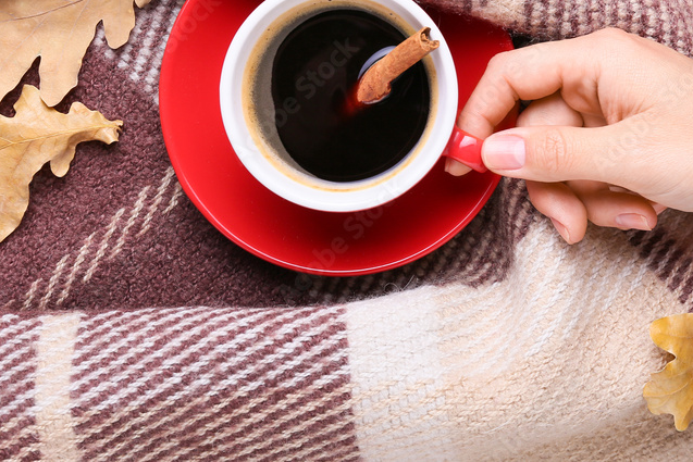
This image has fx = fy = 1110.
From the image, the width of the red saucer at column 277, row 213 is estimated at 6 inches.
The distance from the camera to the yellow autumn leaf at column 37, row 24 is 19 inches.
